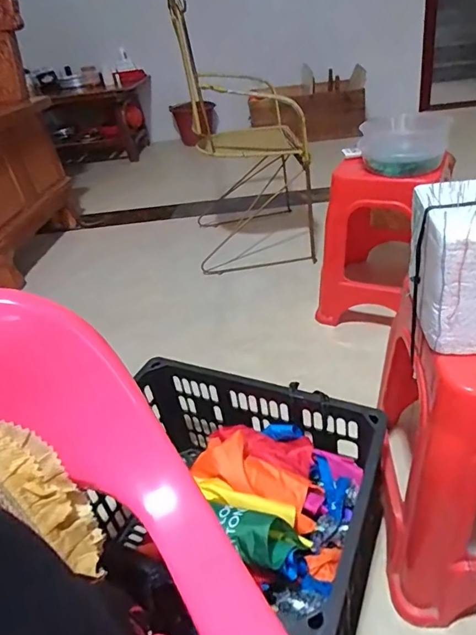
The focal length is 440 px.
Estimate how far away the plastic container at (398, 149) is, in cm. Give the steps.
Endpoints: (357, 146), (447, 146)
True size ~ 24.1 cm
Size in pixels = 447 - 357 = 90 px
Depth = focal length * true size / size in pixels = 440 * 24.1 / 90 = 117.8 cm
